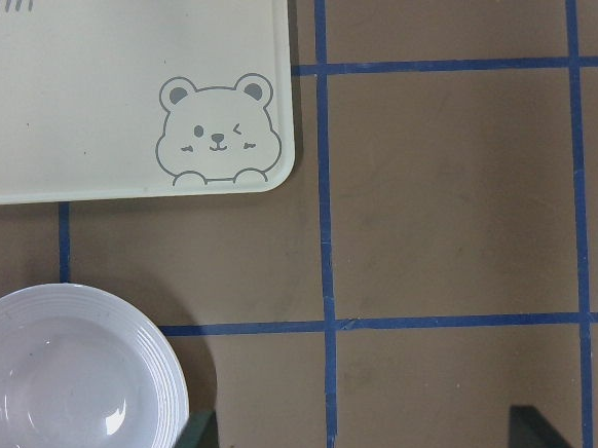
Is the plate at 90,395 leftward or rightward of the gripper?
Left
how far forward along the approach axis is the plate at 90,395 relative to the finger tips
About 10.6 in
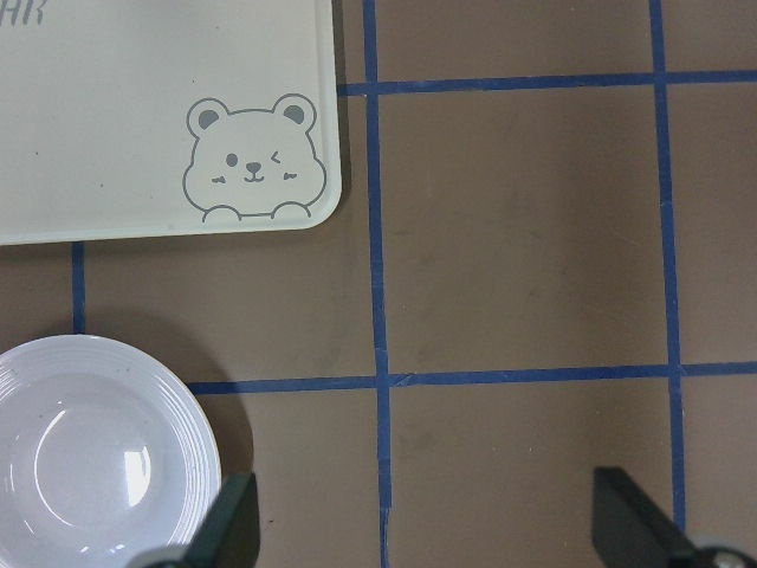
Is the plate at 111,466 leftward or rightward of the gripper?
Left
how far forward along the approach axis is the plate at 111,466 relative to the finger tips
About 10.7 in
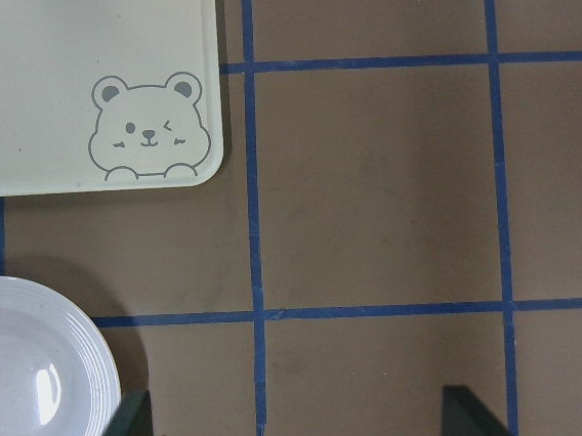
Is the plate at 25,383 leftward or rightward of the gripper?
Left
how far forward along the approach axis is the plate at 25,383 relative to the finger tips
About 10.9 in
